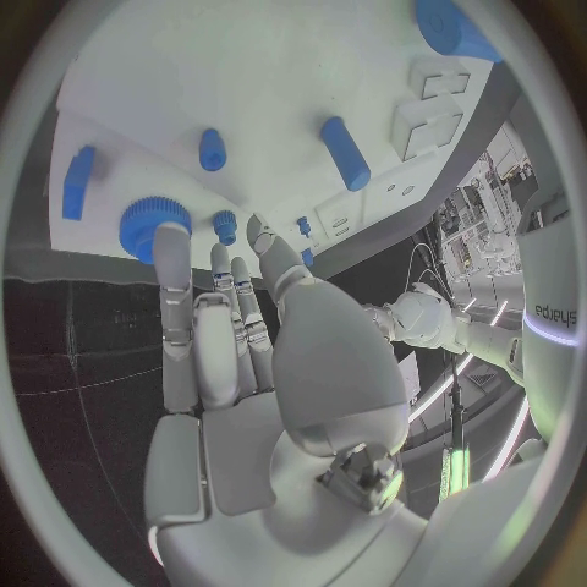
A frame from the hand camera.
**The small blue peg at (224, 223) — how wide is it in reality in cm?**
2.1cm

**Given the blue gear at (155, 223) and the small blue peg at (224, 223), return the one farther from the camera.**
The small blue peg

